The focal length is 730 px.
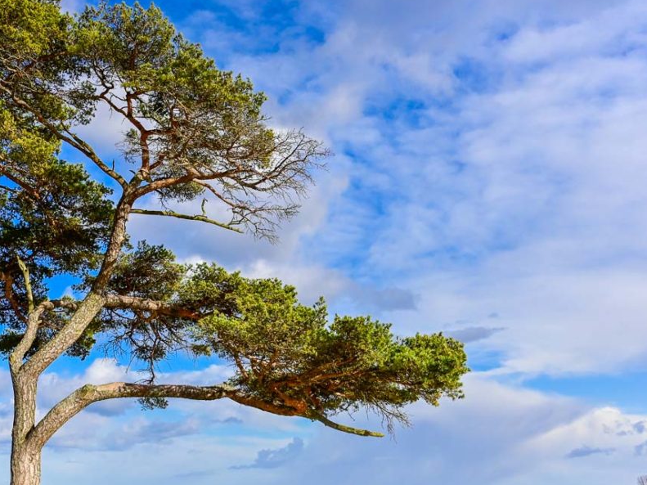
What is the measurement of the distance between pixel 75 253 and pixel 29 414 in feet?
9.30

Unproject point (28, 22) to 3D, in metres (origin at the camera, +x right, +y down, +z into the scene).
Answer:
(-3.66, -2.72, 8.94)

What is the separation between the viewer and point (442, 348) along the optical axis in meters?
9.81

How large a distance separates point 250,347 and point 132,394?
2.18 meters

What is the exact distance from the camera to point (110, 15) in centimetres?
972

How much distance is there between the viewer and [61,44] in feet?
32.6

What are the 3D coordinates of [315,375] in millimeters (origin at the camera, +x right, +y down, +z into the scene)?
(-121, 1765, 9634)

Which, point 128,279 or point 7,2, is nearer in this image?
point 7,2

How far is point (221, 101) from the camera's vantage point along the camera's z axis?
9.91 m

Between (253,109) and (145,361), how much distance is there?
182 inches

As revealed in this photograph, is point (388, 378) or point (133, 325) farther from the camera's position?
point (133, 325)

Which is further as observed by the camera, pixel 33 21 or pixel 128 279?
pixel 128 279

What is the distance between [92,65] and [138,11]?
1025 millimetres

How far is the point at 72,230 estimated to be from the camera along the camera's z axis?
432 inches

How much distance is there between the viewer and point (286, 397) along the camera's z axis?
994 centimetres

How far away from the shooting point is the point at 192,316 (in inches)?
411

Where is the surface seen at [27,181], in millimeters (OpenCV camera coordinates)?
(-4250, -876, 10202)

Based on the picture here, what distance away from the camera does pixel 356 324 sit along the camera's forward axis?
8975mm

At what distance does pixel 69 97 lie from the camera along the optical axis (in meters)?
10.4

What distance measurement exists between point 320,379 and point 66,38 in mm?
5694

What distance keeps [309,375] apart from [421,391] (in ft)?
4.85
